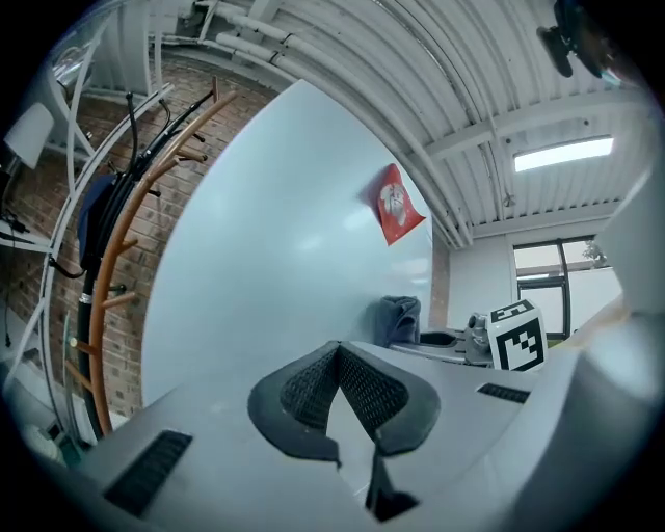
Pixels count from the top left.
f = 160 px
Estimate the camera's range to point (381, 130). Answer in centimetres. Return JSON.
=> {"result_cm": 99.6}
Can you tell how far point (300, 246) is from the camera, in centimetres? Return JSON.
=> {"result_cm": 16.2}
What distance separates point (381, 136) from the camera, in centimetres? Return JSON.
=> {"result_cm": 102.7}
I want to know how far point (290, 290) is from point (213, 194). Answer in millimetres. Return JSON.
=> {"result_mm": 116}
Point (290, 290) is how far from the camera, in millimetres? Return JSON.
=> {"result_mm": 153}
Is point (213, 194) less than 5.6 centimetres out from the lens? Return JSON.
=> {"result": false}
